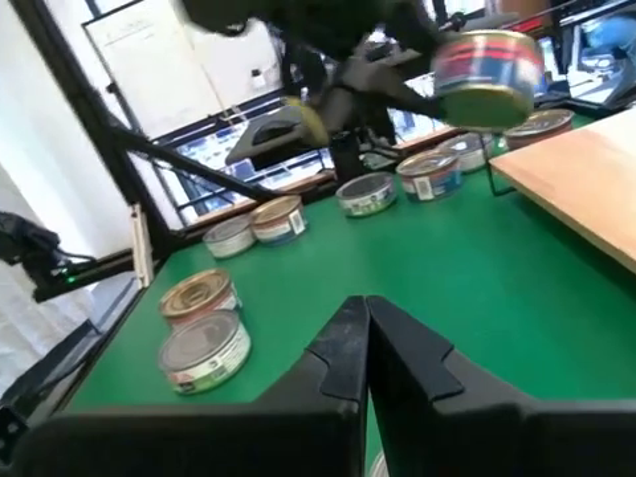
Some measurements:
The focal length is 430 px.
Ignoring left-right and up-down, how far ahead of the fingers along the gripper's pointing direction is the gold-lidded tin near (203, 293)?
12.7 inches

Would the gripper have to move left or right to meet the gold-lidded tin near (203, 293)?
Left

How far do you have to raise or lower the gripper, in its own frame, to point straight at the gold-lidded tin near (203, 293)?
6.5 inches down

